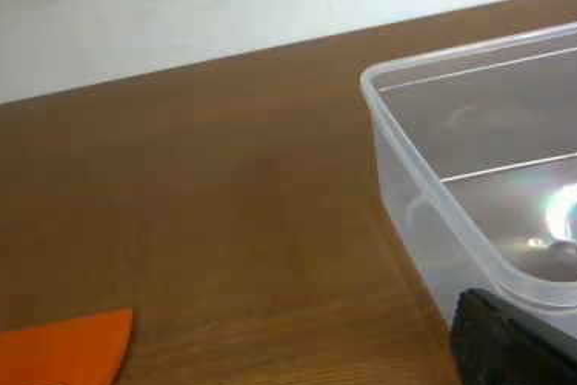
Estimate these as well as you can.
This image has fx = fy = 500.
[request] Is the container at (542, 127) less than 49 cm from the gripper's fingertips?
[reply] Yes.
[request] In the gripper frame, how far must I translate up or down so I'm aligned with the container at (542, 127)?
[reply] 6.7 cm down.
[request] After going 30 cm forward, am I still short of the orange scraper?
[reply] No.
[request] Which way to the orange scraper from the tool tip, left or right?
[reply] left
